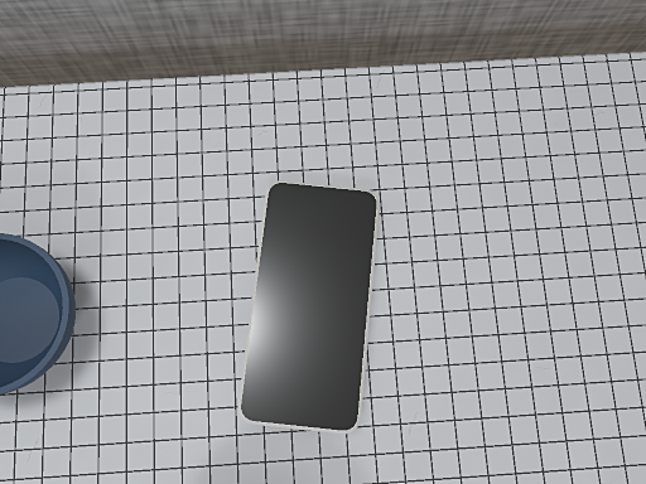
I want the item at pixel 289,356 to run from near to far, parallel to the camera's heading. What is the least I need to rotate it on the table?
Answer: 3 degrees
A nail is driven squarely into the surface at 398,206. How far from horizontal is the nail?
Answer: 90 degrees
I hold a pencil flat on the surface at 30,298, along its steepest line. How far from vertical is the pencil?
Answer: 90 degrees
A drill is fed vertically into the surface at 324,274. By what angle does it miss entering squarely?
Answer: 0 degrees
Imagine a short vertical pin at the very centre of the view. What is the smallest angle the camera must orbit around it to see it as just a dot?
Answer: 13 degrees
